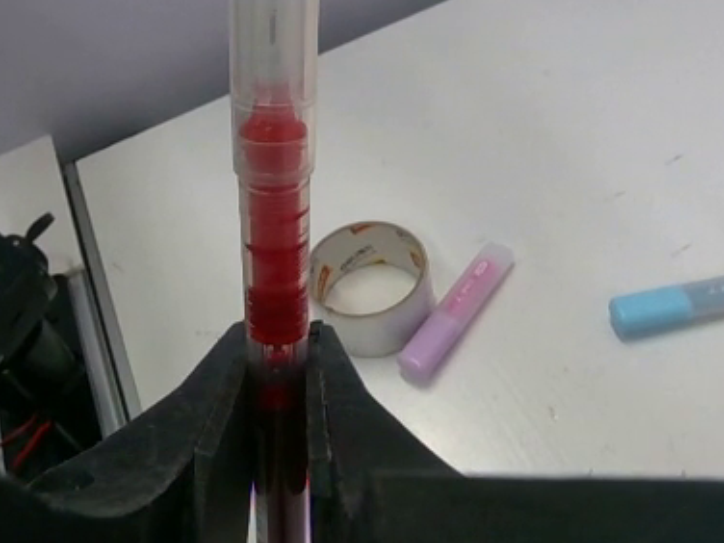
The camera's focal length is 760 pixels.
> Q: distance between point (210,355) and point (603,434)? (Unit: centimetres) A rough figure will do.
38 cm
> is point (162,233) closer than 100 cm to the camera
yes
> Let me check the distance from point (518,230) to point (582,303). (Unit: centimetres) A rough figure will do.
8 cm
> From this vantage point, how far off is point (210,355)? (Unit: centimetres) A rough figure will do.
12 cm
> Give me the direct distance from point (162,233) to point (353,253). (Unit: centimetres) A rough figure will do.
18 cm
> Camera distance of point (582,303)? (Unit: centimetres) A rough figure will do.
51 cm
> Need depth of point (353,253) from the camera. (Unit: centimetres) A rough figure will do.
55 cm
